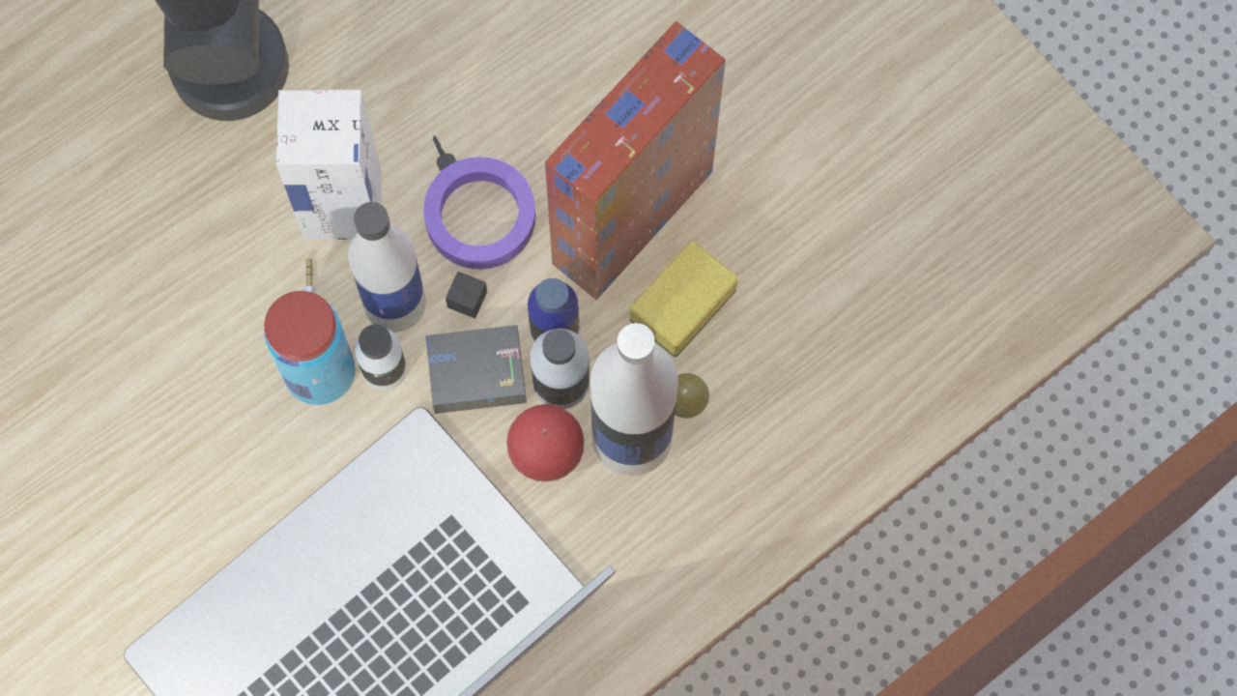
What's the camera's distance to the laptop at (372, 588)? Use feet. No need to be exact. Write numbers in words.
seven feet
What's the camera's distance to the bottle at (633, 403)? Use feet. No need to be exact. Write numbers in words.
six feet
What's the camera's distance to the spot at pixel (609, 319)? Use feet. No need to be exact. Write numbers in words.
seven feet
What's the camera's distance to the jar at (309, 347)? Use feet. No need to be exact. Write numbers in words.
seven feet
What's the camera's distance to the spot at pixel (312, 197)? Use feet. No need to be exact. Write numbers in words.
seven feet
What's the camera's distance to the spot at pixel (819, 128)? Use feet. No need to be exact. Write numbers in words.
seven feet
